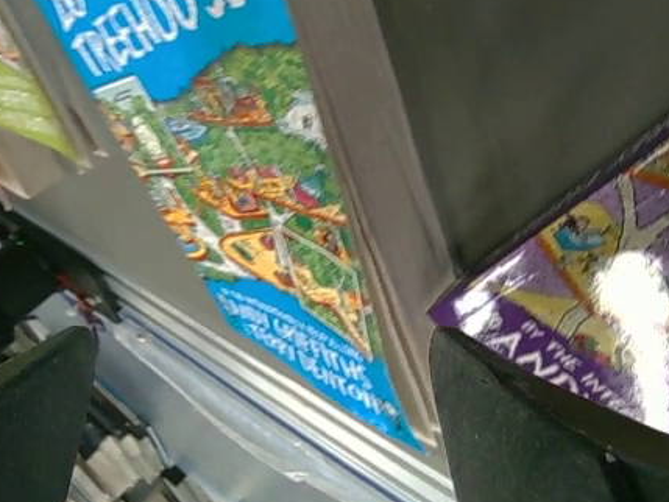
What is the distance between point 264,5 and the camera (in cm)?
13.6

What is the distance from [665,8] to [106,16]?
151 mm

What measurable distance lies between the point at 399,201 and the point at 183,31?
0.08 meters

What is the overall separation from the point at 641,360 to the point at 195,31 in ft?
0.45

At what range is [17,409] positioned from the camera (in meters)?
0.10

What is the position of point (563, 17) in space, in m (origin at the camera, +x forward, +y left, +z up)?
(0.123, -0.044, 0.045)

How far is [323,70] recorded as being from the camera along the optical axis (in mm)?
143

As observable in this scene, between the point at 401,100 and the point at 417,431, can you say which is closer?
the point at 401,100

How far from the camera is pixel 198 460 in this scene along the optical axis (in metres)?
0.73

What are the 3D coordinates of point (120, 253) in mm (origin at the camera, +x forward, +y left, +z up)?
(408, 147, -2)

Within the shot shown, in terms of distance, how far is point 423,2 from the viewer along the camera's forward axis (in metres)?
0.14

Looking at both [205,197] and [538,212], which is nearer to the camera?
[538,212]

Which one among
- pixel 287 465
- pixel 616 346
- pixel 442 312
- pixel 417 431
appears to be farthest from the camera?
pixel 287 465

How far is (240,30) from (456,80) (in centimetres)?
5.3

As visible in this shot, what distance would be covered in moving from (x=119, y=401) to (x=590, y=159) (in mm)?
789

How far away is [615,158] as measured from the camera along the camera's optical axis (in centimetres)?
13.6

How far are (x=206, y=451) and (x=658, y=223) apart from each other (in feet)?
2.02

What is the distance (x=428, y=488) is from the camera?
1.091 feet

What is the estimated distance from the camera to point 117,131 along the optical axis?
0.776 feet

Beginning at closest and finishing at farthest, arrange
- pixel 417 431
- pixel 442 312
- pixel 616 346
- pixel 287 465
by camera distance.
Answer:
pixel 616 346 → pixel 442 312 → pixel 417 431 → pixel 287 465

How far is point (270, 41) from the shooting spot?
142 millimetres

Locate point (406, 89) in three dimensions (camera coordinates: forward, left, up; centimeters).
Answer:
(16.0, -1.8, 4.1)

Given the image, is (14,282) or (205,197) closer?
(205,197)
